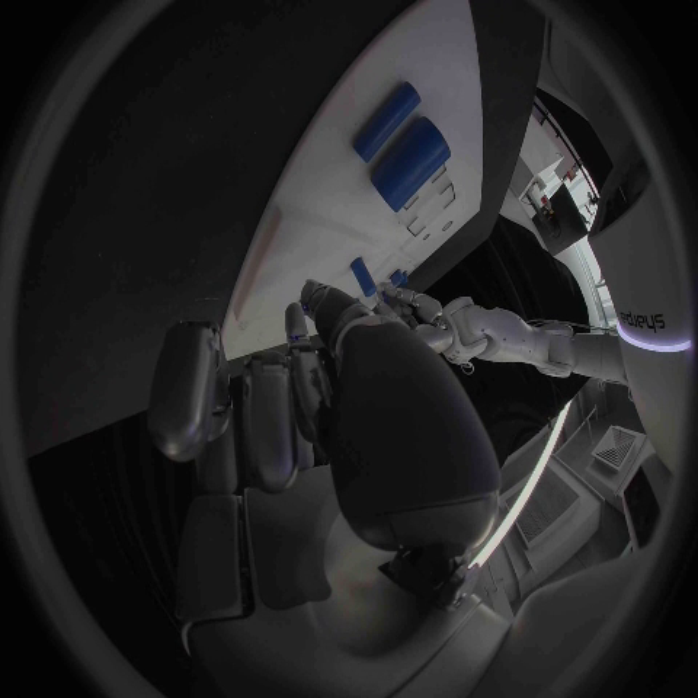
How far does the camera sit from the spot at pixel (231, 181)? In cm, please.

It's about 8.8 cm away.

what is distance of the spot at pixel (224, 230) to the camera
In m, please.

Depth: 0.112 m.

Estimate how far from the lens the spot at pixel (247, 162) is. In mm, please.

I'd say 84 mm.

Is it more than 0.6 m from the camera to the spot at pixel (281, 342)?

no

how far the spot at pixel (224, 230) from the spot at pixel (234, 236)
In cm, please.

~1.0 cm

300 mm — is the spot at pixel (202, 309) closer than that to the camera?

yes

